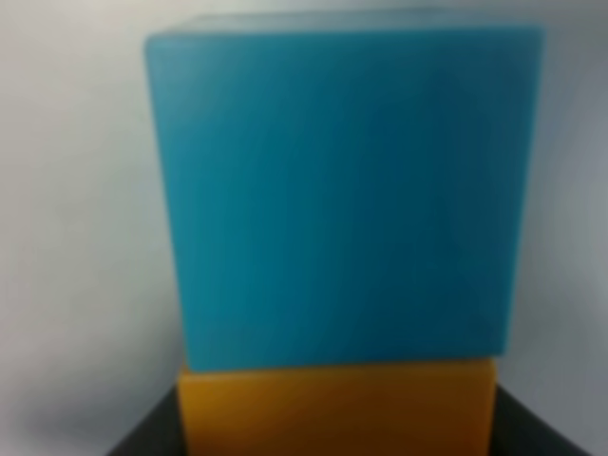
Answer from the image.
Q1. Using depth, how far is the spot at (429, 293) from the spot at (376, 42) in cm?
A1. 3.9 cm

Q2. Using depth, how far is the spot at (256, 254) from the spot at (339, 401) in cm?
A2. 3.0 cm

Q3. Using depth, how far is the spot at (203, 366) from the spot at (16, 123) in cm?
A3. 7.2 cm

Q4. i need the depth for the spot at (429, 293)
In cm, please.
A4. 9.1 cm

